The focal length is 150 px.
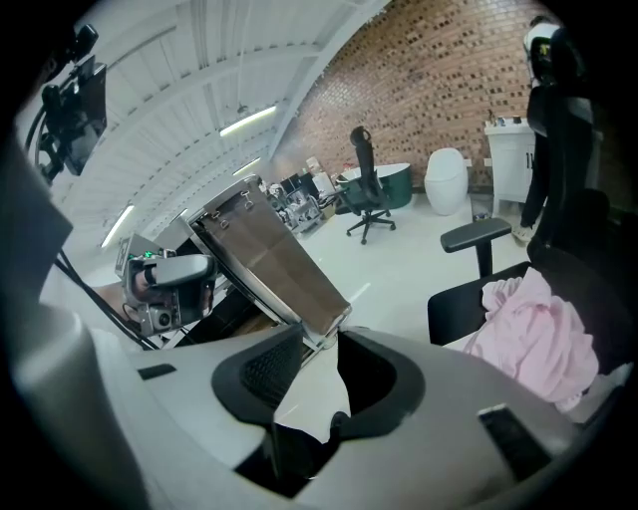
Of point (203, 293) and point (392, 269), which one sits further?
point (392, 269)

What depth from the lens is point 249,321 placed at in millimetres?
770

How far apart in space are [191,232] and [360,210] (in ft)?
4.85

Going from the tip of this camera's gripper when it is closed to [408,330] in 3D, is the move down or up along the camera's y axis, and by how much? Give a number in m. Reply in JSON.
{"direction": "down", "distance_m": 0.412}

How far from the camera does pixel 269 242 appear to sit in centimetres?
56.2

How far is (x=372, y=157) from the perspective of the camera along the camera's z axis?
4.528 feet

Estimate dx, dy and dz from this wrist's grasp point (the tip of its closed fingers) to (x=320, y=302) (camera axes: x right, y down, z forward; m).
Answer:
(0.011, 0.211, 0.647)

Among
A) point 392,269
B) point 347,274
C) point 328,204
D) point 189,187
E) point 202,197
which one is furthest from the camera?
point 202,197

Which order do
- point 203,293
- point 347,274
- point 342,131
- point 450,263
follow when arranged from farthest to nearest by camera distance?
1. point 342,131
2. point 347,274
3. point 450,263
4. point 203,293

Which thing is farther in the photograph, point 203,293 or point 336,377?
point 336,377

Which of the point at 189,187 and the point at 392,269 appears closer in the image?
the point at 392,269

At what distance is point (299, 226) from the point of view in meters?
3.01

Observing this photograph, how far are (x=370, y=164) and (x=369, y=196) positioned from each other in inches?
13.04

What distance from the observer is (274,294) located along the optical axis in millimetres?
598

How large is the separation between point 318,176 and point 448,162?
9.426 ft

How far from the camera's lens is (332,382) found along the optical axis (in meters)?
0.70

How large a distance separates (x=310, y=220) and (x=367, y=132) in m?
1.93

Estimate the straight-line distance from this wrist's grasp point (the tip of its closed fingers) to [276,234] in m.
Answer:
0.51

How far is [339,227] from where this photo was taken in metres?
2.38

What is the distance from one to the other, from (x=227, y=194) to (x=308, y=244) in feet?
6.66

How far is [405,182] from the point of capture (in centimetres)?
167.9

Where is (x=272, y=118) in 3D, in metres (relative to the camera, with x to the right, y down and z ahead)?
(-1.283, -3.654, 3.146)

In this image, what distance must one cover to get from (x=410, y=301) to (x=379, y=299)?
222 mm

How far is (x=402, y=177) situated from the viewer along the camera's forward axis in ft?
5.37

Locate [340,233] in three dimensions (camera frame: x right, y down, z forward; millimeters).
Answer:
(309, -272, 2198)

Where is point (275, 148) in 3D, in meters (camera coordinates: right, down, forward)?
(-1.612, -3.769, 4.700)

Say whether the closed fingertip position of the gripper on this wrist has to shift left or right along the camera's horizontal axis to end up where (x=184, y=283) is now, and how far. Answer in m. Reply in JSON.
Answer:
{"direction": "left", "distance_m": 0.135}
